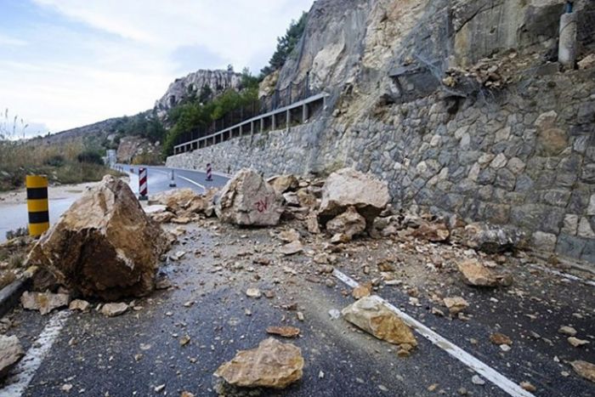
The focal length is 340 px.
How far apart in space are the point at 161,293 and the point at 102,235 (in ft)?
2.63

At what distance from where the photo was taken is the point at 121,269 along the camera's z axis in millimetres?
3008

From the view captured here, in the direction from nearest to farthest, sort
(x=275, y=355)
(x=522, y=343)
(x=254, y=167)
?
1. (x=275, y=355)
2. (x=522, y=343)
3. (x=254, y=167)

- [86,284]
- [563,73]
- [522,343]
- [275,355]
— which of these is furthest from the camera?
[563,73]

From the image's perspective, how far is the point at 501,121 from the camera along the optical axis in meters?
5.39

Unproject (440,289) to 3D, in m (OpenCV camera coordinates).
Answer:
(1.49, 0.94, 3.49)

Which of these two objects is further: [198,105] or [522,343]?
[198,105]

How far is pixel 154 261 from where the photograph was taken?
137 inches

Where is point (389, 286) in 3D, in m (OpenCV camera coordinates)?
(0.98, 0.94, 3.56)

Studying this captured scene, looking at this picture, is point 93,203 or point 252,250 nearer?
point 93,203

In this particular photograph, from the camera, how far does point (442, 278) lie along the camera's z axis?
377cm

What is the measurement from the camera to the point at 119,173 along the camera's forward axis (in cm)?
2011

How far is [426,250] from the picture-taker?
15.5 feet

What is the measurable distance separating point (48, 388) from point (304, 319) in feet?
5.77

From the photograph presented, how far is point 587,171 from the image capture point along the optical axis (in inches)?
163

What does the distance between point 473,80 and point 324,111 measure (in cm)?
761

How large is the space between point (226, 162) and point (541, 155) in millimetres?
23296

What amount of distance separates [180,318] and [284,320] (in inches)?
34.4

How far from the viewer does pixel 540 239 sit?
4500mm

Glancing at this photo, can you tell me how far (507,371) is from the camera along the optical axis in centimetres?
221

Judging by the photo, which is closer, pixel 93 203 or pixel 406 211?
pixel 93 203

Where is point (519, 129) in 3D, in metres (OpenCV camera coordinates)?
(3.36, -1.04, 5.08)

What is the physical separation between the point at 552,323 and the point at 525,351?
2.21 feet
